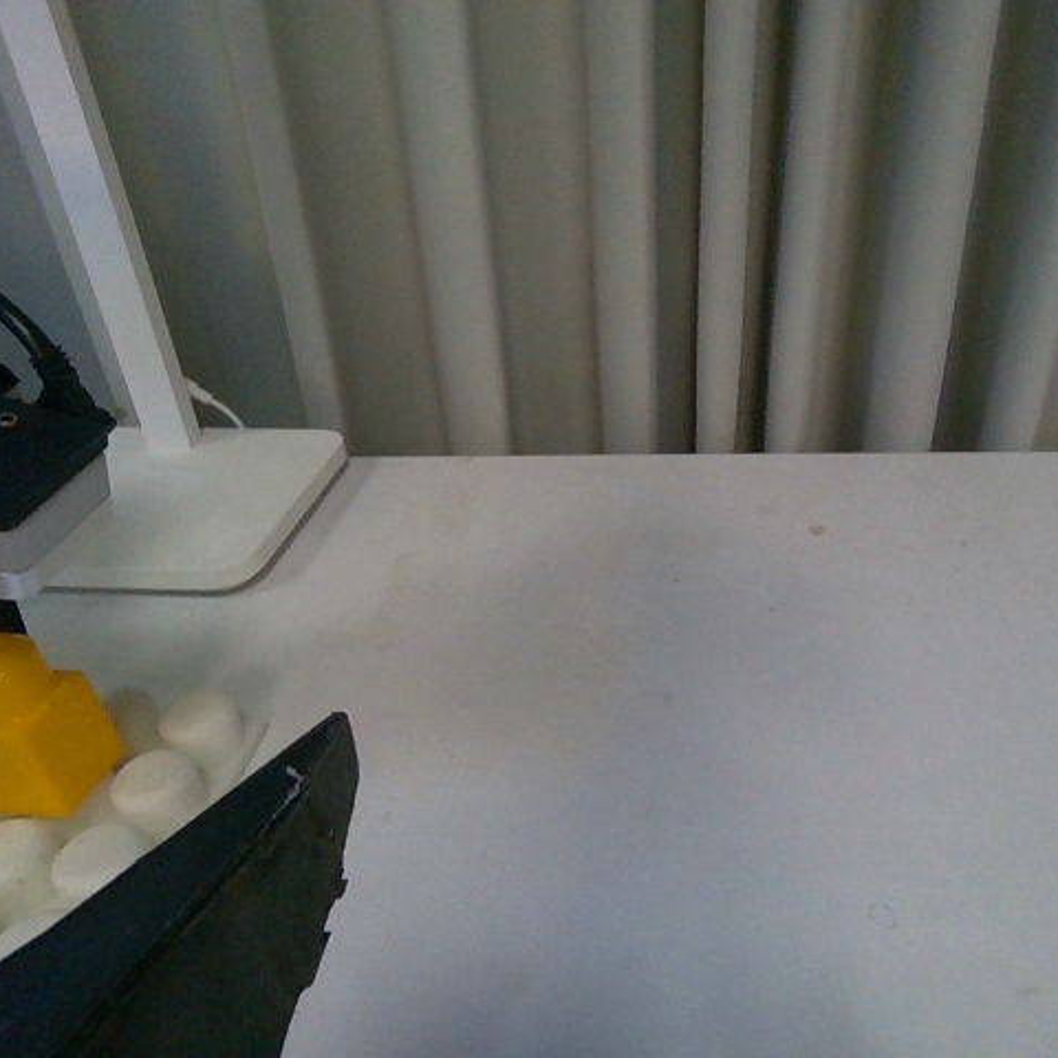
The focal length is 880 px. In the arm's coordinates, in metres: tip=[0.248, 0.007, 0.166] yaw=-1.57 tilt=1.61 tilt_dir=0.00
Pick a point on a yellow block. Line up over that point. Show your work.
Yellow block: at (12, 715)
Where the gripper would land: below the image
Offset right in the image ≈ -0.195 m
Offset up in the image ≈ 0.127 m
Image right, in the arm's axes = (cos(yaw), sin(yaw)) = (cos(-1.57), sin(-1.57)) = (0.001, -1.000)
Image up, in the arm's axes = (-sin(yaw), cos(yaw)) = (1.000, 0.001)
Move = offset right × image right + offset up × image up = -0.195 × (0.001, -1.000) + 0.127 × (1.000, 0.001) = (0.127, 0.195) m
Target = tip + move = (0.248, 0.007) + (0.127, 0.195) = (0.375, 0.202) m
Length of the move = √(0.127² + 0.195²) = 0.233 m
Lined up before the move (within 0.02 m)? 0.233 ≥ 0.02, so no
